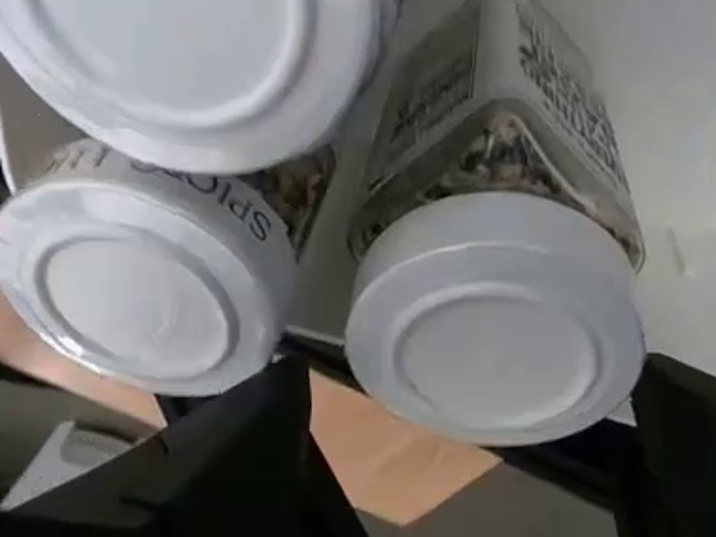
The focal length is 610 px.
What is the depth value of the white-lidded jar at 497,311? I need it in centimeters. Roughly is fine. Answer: 8
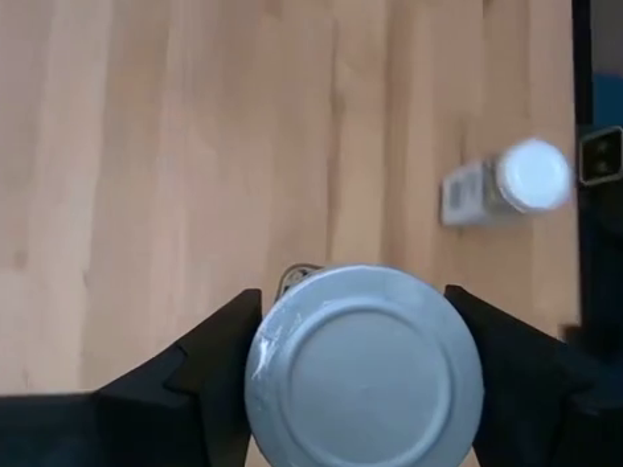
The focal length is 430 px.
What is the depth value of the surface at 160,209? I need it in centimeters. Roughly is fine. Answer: 34
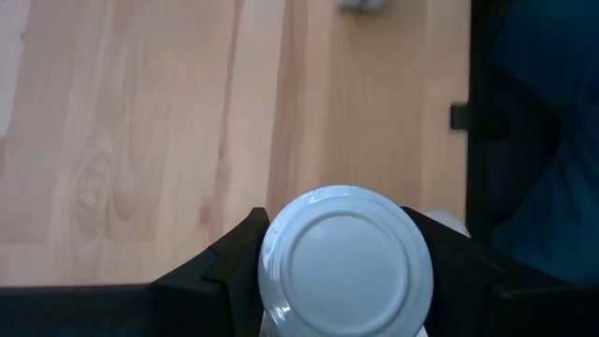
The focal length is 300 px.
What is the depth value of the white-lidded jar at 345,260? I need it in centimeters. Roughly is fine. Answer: 8
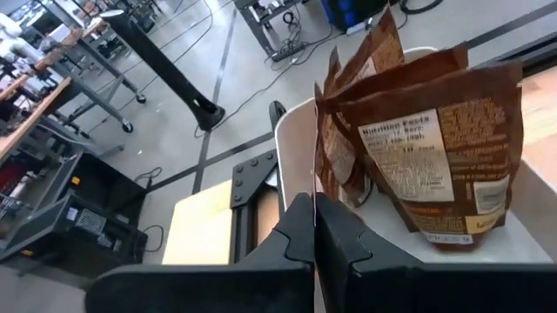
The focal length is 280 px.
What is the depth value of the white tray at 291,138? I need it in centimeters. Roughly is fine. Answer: 25
